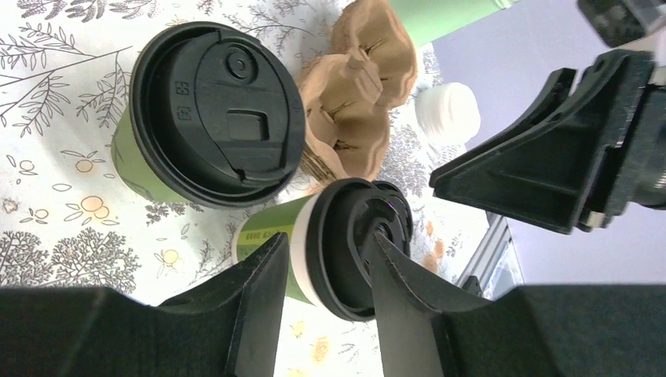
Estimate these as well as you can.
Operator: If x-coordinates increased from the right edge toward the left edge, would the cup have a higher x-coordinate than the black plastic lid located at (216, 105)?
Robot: no
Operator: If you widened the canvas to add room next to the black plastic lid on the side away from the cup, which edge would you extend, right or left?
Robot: left
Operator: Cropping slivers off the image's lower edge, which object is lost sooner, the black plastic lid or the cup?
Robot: the cup
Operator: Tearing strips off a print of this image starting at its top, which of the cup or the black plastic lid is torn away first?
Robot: the black plastic lid
